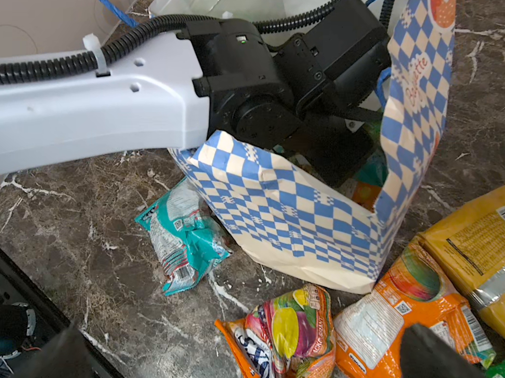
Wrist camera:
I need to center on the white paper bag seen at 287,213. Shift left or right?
right

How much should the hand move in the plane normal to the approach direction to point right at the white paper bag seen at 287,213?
0.030m right, 0.046m down.

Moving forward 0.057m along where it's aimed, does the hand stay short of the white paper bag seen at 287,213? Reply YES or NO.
YES.

